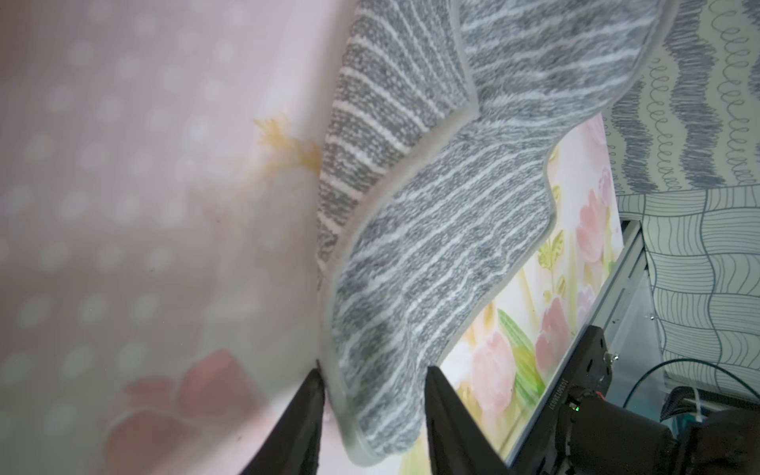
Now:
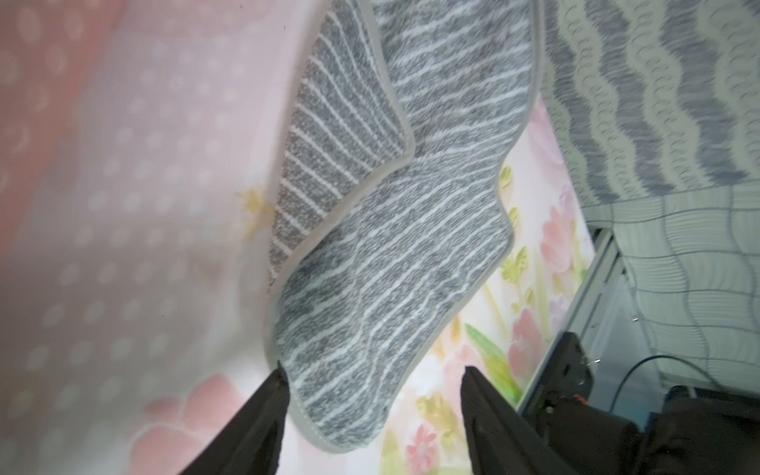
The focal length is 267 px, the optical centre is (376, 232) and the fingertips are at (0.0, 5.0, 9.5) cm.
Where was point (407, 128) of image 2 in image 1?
[471, 82]
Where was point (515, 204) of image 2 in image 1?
[558, 182]
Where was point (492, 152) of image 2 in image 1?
[560, 124]
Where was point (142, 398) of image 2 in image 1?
[122, 377]
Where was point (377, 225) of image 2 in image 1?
[418, 187]
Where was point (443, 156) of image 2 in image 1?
[503, 128]
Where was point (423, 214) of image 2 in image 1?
[468, 179]
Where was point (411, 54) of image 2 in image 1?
out of view
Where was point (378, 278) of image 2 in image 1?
[415, 250]
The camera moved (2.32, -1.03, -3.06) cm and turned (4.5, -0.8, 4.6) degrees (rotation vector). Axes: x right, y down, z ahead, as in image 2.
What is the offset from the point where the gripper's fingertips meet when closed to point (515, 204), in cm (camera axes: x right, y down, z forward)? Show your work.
In image 1: (558, 182)
Lens distortion: small
With the camera's turn undone = (558, 182) rotated by (-4.5, 0.8, -4.6) degrees = (557, 189)
Shift in x = 557 − 515 = 42 px
Pixels from centre = 557 − 376 = 181 px
Depth = (focal length × move right − pixels from centre × move ahead) / shift = (267 × 2.32 − 181 × (-3.06)) / 42 = (619.44 − (-553.86)) / 42 = 1173.3 / 42 = 27.9 cm
Right of the camera ≈ 14.7 cm
Down from the camera ≈ -2.7 cm
From the fingertips = (right, down, depth) − fingertips = (14.7, -2.7, 27.9) − (0.0, 5.0, 9.5) = (14.7, -7.7, 18.4) cm
Between the fingers? no
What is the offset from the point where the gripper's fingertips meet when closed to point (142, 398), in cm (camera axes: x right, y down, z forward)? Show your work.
In image 1: (122, 377)
Lens distortion: small, but non-square pixels can throw off triangulation
Estimated depth ≈ 11.1 cm
Right of the camera ≈ -9.8 cm
Down from the camera ≈ 6.5 cm
From the fingertips = (right, down, depth) − fingertips = (-9.8, 6.5, 11.1) − (0.0, 5.0, 9.5) = (-9.8, 1.5, 1.6) cm
Between the fingers? no
